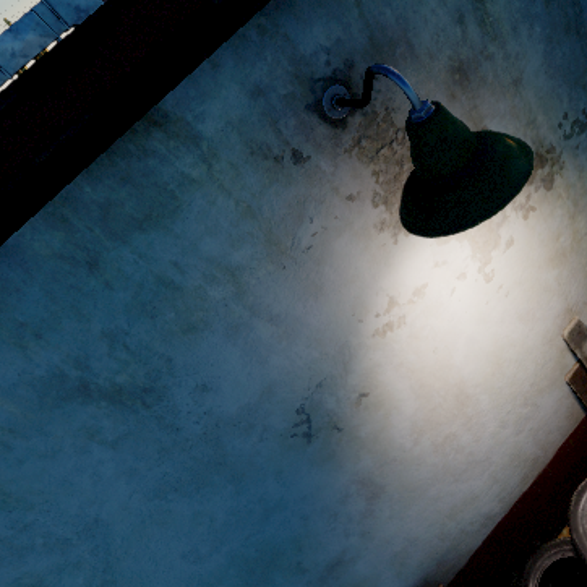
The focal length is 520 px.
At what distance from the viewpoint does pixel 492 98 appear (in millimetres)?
2158

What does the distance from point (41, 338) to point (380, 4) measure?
1.61 m

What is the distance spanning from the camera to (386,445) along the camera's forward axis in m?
2.58

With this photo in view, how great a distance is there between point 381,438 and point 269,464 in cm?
59

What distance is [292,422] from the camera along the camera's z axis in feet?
7.49

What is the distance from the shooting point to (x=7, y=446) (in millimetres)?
1834

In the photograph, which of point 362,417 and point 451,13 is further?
point 362,417

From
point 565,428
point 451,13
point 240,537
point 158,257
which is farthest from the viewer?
point 565,428

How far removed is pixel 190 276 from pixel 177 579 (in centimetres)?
135

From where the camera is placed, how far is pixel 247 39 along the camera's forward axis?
5.60ft

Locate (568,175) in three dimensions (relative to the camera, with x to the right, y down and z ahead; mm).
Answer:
(1417, -603, 2501)

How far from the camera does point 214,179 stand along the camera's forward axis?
5.94ft

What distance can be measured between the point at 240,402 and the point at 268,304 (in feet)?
1.40

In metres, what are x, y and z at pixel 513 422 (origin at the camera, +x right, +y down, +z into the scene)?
(1.33, 0.78, 2.98)

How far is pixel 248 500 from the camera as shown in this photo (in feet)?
7.62

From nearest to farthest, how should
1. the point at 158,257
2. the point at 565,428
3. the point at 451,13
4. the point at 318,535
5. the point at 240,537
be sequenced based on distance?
1. the point at 158,257
2. the point at 451,13
3. the point at 240,537
4. the point at 318,535
5. the point at 565,428

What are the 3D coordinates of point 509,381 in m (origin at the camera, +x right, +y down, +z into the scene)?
(1.25, 0.51, 2.84)

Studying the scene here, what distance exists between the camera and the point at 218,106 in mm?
1740

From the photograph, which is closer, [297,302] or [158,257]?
[158,257]

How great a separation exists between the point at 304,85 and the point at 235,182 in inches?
16.3

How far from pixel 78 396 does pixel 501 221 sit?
1.94 m

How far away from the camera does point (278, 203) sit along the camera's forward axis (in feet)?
6.33

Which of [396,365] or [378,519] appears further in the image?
[378,519]
